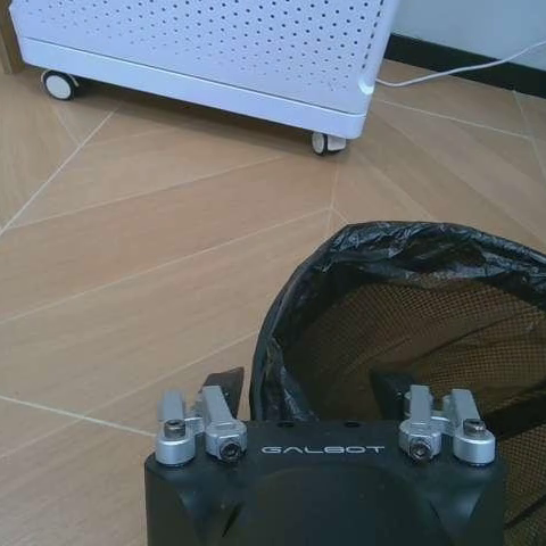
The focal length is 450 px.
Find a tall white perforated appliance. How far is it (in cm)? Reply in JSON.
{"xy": [216, 46], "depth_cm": 65.2}
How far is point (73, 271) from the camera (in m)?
0.537
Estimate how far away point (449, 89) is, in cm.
106.1
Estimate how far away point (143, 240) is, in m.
0.588
